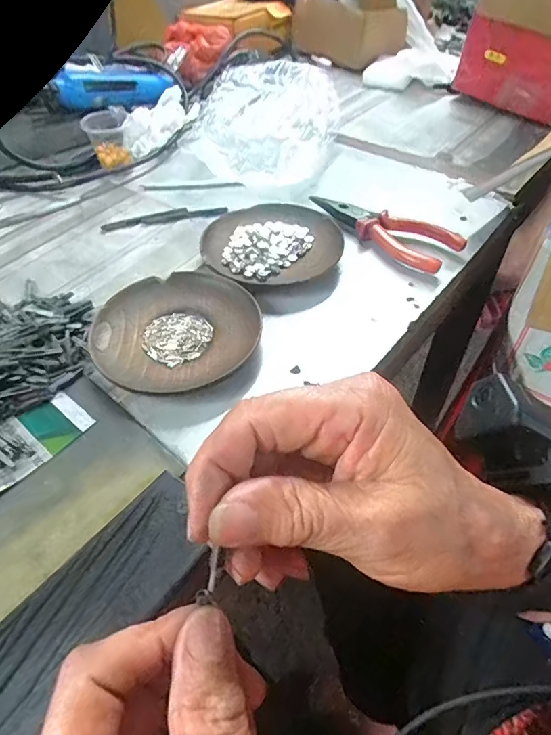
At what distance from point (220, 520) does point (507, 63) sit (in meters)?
0.674

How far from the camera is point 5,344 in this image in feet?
1.032

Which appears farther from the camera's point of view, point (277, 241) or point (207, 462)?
point (277, 241)

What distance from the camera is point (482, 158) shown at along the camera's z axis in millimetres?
534

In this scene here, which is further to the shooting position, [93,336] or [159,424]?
[93,336]

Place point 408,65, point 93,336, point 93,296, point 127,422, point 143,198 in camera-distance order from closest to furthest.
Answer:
point 127,422 → point 93,336 → point 93,296 → point 143,198 → point 408,65

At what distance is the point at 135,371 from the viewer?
31.1cm

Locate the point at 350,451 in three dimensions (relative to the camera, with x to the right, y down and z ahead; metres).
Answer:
(0.024, 0.027, 0.157)

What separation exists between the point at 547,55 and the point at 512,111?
78 millimetres

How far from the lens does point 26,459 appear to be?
0.274m

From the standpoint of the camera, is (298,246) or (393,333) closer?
(393,333)

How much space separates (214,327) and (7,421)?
142 millimetres

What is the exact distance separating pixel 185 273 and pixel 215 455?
0.804 feet

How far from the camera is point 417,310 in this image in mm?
361

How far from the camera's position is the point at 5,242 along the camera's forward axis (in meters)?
0.430

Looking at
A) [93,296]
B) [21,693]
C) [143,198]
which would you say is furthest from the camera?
[143,198]

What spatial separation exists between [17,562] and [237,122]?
1.420ft

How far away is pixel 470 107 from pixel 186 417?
0.590 meters

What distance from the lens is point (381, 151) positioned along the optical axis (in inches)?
21.43

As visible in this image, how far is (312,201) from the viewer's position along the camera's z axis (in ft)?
1.487

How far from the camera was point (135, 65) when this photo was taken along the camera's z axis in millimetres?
602

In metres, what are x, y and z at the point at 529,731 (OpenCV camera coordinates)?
(0.138, 0.198, 0.262)

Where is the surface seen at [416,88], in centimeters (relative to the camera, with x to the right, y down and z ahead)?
(19.9, -39.3, 67.8)
